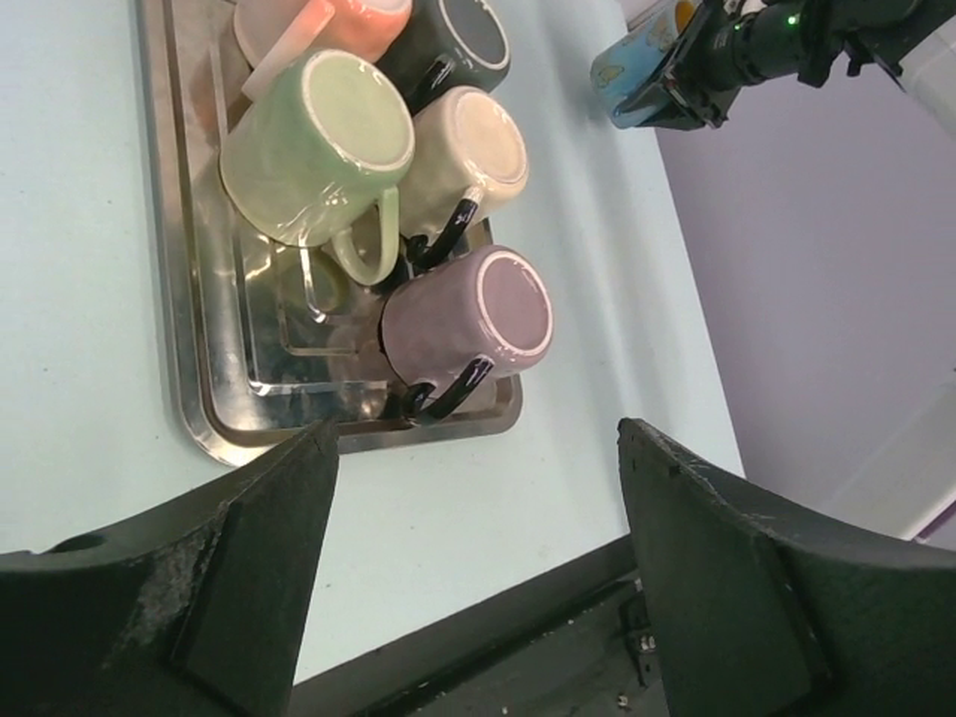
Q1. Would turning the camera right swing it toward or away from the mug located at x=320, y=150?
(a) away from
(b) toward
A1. a

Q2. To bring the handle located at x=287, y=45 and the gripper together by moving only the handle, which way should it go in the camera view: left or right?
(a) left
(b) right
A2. b

